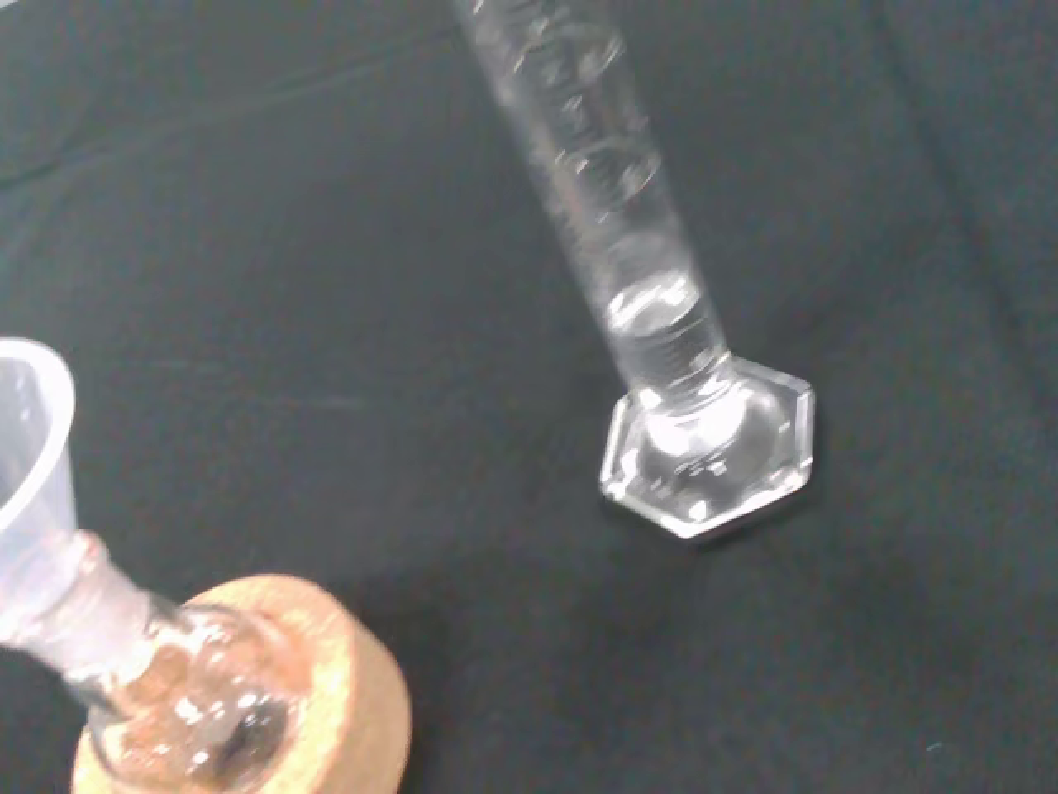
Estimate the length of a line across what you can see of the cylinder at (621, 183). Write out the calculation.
Real size ≈ 2.5 cm
Endpoints: (551, 216), (661, 166)
Size in pixels = √((661 - 551)² + (216 - 166)²) = 121 px
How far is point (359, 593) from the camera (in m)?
0.293
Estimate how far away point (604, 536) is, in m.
0.275
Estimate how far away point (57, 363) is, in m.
0.189
